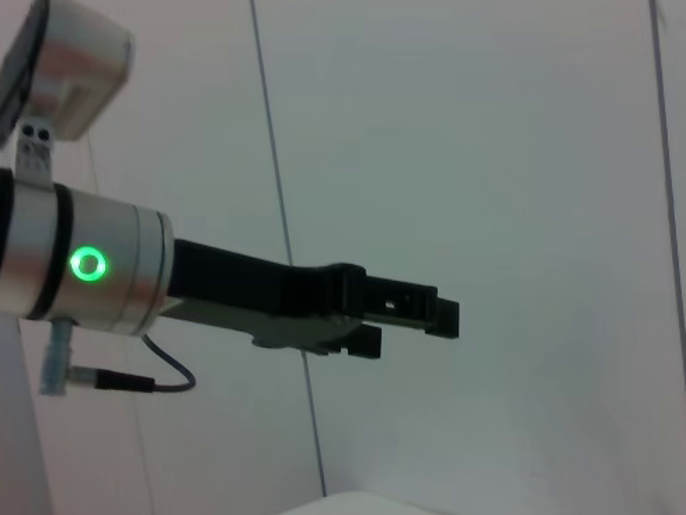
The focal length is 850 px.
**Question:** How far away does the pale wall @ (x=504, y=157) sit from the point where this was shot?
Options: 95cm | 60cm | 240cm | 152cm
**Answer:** 60cm

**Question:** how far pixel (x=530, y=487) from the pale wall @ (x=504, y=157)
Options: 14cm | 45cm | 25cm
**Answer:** 25cm

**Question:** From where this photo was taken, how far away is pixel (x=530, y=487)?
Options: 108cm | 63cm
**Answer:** 63cm

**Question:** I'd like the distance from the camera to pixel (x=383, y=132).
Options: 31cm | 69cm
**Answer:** 69cm

